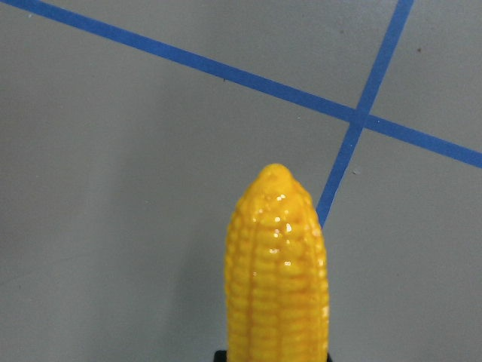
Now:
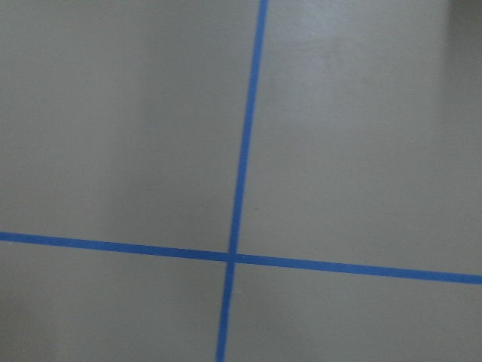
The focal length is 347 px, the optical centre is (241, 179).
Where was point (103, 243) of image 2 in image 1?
[203, 59]
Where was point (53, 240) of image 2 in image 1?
[131, 36]
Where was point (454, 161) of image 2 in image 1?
out of view
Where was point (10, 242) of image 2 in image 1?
[67, 24]
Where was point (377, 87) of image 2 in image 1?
out of view
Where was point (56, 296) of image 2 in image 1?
[120, 120]
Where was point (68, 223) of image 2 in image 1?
[157, 16]
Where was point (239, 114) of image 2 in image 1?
out of view
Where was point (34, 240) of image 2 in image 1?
[103, 29]
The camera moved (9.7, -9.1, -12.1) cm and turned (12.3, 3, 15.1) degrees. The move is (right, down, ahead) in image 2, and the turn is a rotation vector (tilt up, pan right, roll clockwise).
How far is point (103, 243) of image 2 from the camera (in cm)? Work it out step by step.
Same point in image 1: (203, 59)
Lens distortion: small
Corrected for the turn = (203, 59) rotated by (-12.3, -3, -15.1) degrees = (167, 152)
Shift in y = 152 - 243 = -91 px
Pixels from centre = 152 - 179 = -27 px
Depth = (focal length × move down - pixels from centre × move ahead) / shift = (347 × (-9.1) - (-27) × (-12.1)) / (-91) = (-3157.7 - 326.7) / (-91) = -3484.4 / (-91) = 38.3 cm
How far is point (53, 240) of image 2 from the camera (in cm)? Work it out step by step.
Same point in image 1: (131, 36)
Lens distortion: small
Corrected for the turn = (131, 36) rotated by (-12.3, -3, -15.1) degrees = (94, 148)
Shift in y = 148 - 240 = -92 px
Pixels from centre = 148 - 179 = -31 px
Depth = (focal length × move down - pixels from centre × move ahead) / shift = (347 × (-9.1) - (-31) × (-12.1)) / (-92) = (-3157.7 - 375.1) / (-92) = -3532.8 / (-92) = 38.4 cm
